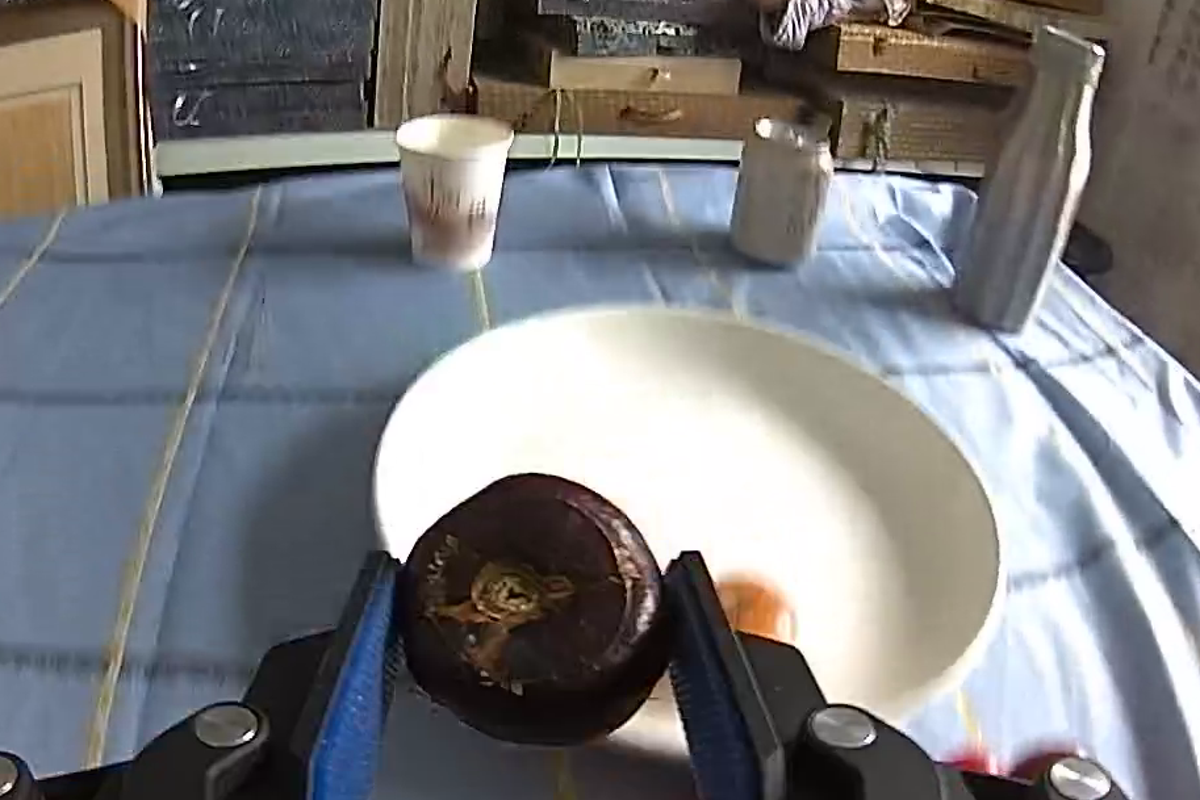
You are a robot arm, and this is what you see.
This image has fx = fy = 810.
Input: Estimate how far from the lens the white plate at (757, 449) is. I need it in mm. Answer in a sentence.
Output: The distance between the lens and the white plate at (757, 449) is 374 millimetres.
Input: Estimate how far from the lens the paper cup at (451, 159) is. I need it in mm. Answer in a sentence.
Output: The distance between the lens and the paper cup at (451, 159) is 465 millimetres.
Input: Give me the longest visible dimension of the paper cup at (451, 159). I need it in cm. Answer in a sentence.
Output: The actual length of the paper cup at (451, 159) is close to 10.1 centimetres.
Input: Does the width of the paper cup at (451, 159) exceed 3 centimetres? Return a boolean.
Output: True
